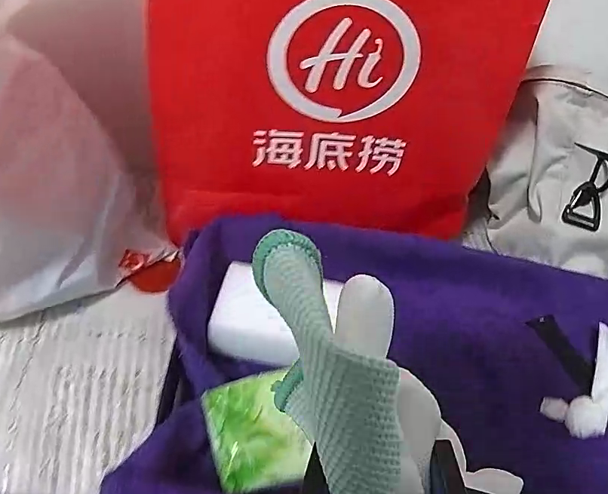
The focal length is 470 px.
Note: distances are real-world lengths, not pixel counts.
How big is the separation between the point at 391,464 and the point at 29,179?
0.23 metres

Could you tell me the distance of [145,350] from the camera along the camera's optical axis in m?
0.28

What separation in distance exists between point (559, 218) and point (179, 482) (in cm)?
31.9

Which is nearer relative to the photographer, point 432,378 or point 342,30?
point 342,30

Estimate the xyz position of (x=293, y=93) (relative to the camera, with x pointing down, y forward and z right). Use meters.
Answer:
(-0.092, 0.265, -0.009)

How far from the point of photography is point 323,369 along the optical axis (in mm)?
91

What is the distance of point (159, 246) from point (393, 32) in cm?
21.9

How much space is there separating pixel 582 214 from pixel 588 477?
199mm

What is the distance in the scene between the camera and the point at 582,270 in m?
0.33

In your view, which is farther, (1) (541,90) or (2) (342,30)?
(1) (541,90)

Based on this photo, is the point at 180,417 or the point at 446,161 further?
the point at 446,161

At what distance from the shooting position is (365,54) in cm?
24.9

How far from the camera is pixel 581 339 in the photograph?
0.31 metres

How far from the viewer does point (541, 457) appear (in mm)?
237

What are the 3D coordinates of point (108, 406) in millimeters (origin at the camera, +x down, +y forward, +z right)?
(88, 249, -121)

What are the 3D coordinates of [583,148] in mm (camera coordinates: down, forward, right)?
(-87, 311, 212)

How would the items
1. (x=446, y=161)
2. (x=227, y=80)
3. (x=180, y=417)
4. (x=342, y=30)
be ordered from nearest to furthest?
(x=180, y=417)
(x=342, y=30)
(x=227, y=80)
(x=446, y=161)

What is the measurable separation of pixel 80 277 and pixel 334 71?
20.0cm

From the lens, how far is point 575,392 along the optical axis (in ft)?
0.91

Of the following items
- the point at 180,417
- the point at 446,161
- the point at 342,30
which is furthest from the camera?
the point at 446,161

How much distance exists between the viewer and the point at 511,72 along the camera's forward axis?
0.839ft

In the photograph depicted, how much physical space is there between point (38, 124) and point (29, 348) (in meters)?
0.15

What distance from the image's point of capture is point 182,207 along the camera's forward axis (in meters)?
0.32
